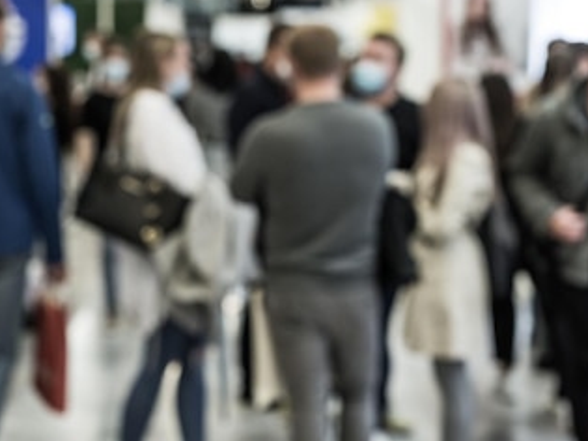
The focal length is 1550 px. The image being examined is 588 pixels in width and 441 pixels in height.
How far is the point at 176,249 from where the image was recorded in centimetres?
479

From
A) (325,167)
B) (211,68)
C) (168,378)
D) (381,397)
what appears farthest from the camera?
(211,68)

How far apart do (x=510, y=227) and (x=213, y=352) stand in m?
1.80

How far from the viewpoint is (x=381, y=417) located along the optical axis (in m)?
5.75

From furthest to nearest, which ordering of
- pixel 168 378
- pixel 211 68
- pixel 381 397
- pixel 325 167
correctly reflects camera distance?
pixel 211 68, pixel 168 378, pixel 381 397, pixel 325 167

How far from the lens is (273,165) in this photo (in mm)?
4183

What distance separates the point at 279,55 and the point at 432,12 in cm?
639

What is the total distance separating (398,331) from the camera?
804 centimetres

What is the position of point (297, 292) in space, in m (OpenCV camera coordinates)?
(0.01, 0.20, 4.24)

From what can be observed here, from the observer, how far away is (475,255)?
487 cm

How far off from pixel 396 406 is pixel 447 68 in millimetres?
4524

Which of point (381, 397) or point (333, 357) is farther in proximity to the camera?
point (381, 397)

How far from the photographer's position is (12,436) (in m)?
5.79

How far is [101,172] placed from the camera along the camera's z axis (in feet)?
16.0

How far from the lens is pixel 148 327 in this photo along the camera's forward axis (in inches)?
190

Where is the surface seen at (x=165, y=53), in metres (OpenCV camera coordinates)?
(-0.42, -0.54, 4.99)

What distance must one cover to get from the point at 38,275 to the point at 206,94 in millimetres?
1293

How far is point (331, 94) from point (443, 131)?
1.94 feet

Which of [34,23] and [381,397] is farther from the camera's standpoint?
[34,23]

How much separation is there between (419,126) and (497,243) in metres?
0.66

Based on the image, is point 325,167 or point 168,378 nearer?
point 325,167

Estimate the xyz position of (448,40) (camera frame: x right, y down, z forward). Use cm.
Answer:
(104, -121, 1036)

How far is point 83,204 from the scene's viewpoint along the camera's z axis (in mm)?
4902
